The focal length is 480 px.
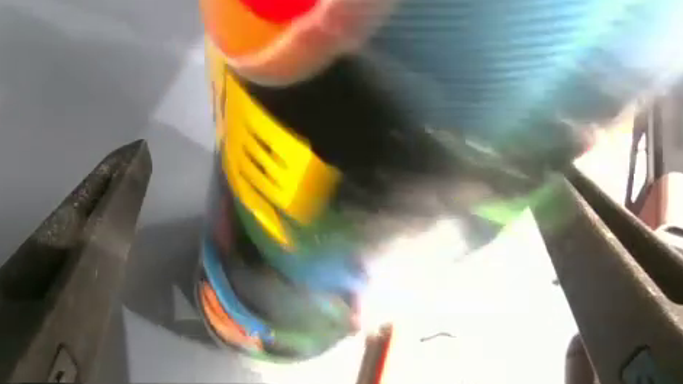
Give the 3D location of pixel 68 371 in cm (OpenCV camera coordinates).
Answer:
(-4.7, 3.1, 7.6)

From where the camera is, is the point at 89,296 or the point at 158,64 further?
the point at 158,64

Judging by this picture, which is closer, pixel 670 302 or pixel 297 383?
pixel 670 302

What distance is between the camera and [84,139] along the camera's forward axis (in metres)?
0.17

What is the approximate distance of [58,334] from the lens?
72 millimetres

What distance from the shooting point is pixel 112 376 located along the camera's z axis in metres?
0.14

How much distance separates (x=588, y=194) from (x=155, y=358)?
0.13m

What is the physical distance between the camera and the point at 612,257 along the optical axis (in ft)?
0.30

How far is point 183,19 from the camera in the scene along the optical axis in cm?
20.9

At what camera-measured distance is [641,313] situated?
0.277 feet

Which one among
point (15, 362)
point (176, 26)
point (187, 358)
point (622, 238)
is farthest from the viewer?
point (176, 26)

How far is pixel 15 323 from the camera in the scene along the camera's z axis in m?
0.07

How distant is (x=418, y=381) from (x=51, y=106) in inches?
6.59

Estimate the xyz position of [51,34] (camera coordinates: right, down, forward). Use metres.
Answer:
(-0.121, -0.066, 0.184)

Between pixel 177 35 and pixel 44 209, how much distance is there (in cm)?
9.6

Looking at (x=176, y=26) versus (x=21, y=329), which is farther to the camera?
(x=176, y=26)

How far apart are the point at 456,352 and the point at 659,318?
0.317ft

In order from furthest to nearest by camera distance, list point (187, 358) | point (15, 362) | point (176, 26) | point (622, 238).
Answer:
point (176, 26), point (187, 358), point (622, 238), point (15, 362)

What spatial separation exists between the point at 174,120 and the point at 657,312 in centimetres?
16.4

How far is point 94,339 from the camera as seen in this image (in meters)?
0.09

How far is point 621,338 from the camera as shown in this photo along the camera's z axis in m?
0.09

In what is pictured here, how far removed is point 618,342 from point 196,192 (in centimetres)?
13.6

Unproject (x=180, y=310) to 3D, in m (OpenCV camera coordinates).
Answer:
(-0.053, 0.039, 0.151)
